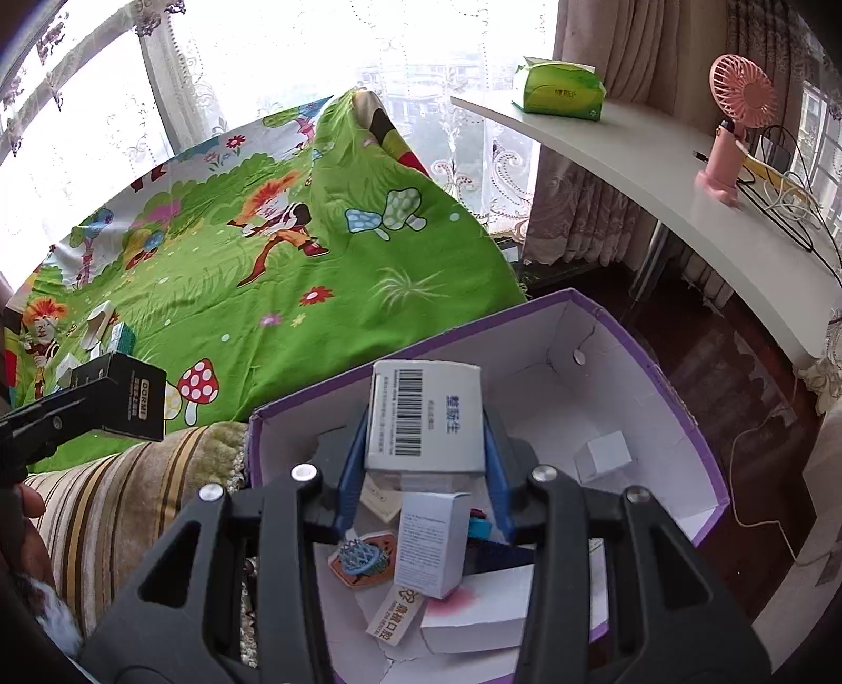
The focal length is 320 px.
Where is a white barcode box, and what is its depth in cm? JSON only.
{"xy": [425, 409], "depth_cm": 10.4}
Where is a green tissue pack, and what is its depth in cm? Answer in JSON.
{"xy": [565, 89], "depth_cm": 35.2}
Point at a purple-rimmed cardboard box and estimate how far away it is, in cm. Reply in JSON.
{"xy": [553, 402], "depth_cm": 32.4}
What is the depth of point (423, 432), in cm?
10.0
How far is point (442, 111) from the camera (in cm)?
63.1
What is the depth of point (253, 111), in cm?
51.2
